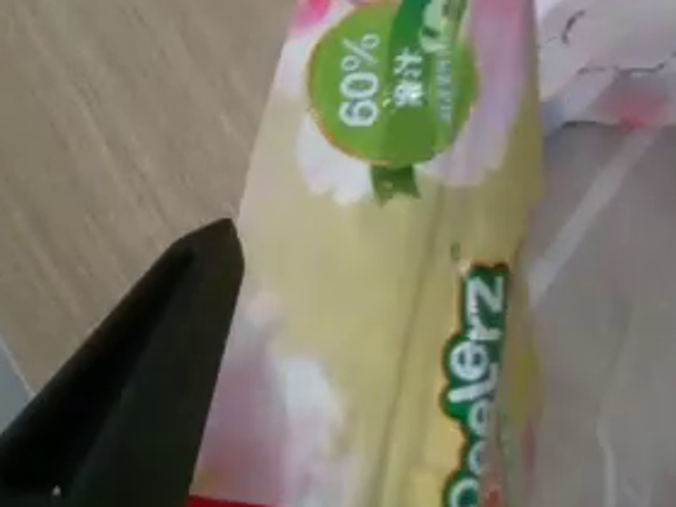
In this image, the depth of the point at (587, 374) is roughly 28.7 centimetres.
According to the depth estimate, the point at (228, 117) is 31.3 centimetres from the camera.
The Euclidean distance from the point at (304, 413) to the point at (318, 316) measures 1.9 centimetres.
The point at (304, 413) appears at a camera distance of 15.5 centimetres.
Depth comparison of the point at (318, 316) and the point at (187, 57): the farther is the point at (187, 57).
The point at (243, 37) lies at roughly 31.9 centimetres from the camera.
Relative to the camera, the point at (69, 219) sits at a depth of 31.2 centimetres.
